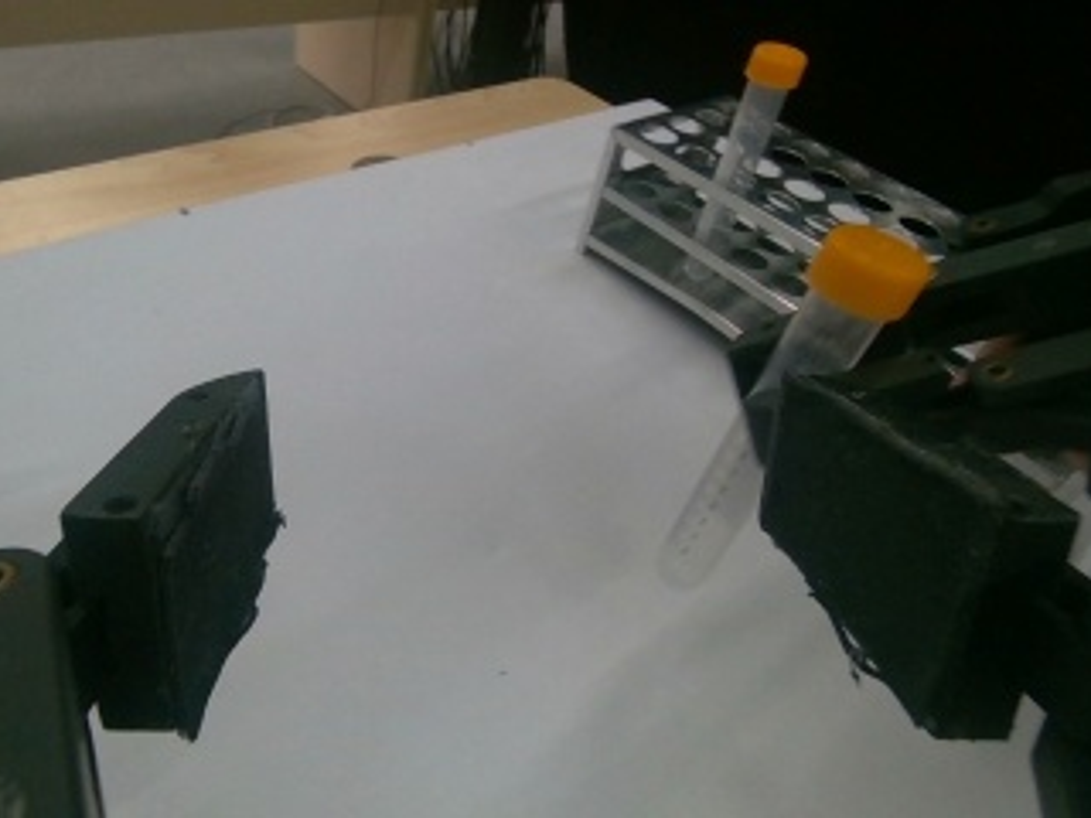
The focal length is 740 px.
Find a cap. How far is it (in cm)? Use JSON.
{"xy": [871, 270], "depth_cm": 14.4}
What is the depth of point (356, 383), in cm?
31.4
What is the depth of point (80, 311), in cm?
32.0
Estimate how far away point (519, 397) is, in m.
0.323
